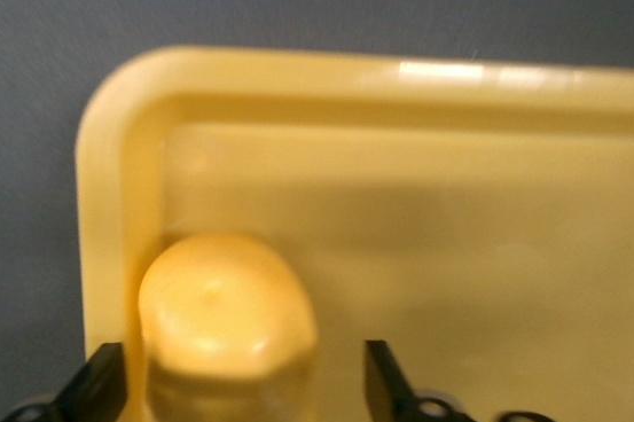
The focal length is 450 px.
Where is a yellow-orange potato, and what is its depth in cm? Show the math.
Pixel: (226, 315)
Opposite edges: (143, 354), (315, 354)
Size in the image = 315 - 143 = 172 px
True size ≈ 6.1 cm
Depth = focal length * true size / size in the image = 450 * 6.1 / 172 = 16.0 cm
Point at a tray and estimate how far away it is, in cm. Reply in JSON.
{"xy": [362, 75], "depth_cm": 16.0}
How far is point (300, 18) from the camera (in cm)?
17.7
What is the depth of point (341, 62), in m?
0.158
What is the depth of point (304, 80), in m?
0.159
